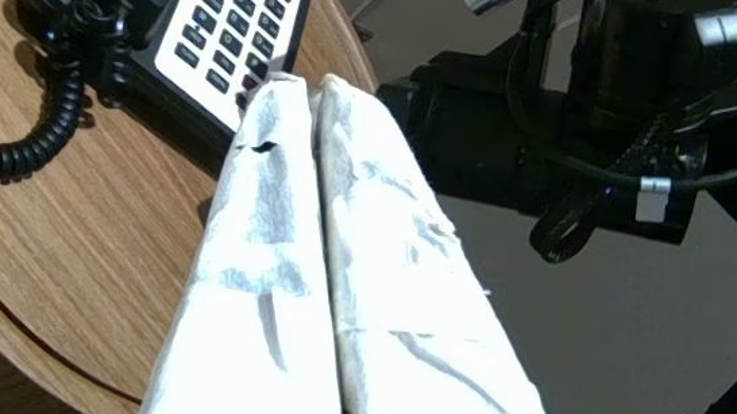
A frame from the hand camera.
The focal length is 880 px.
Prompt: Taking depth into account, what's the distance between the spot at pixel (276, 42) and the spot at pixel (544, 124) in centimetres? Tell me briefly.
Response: Just about 16.8 centimetres.

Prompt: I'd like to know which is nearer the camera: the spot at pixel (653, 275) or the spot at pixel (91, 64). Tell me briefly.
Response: The spot at pixel (91, 64), by the look of it.

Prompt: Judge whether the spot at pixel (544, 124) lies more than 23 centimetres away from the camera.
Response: Yes

